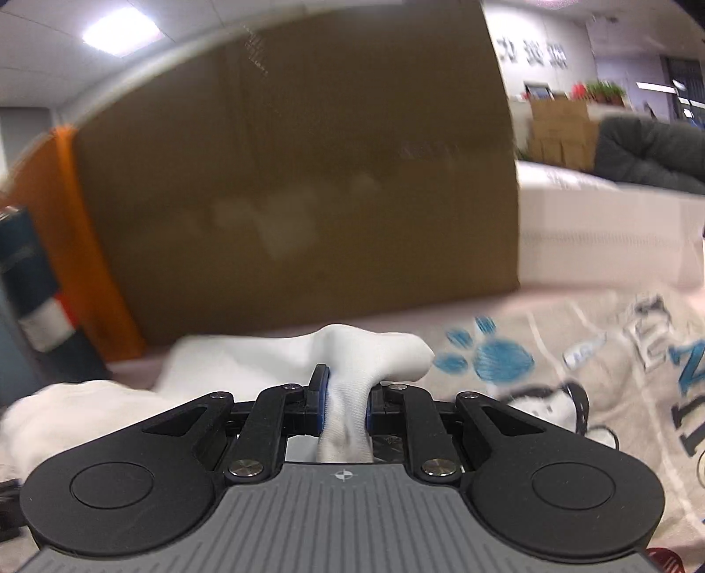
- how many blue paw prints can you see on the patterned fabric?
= There is one blue paw print.
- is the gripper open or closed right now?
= Closed, pinching white cloth
- Which one is more distant from the lens: pixel (534, 131) or pixel (476, 439)?
= pixel (534, 131)
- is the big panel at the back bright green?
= No, it's brown.
- Give me the difference in range between pixel (501, 266) and the white garment near (374, 352), the first being farther. Answer in metres. Digits only.
= 0.136
- Work out which of pixel (232, 311) and pixel (280, 197) is closer to the camera.
= pixel (280, 197)
